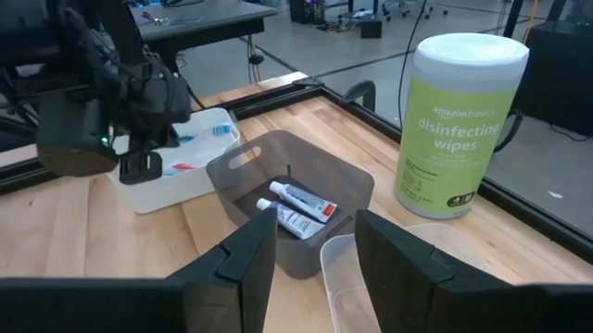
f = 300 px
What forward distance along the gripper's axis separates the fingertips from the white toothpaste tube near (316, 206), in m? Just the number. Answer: 0.28
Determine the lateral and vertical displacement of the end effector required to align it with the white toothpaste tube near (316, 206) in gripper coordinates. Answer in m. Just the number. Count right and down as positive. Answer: [0.02, 0.14]
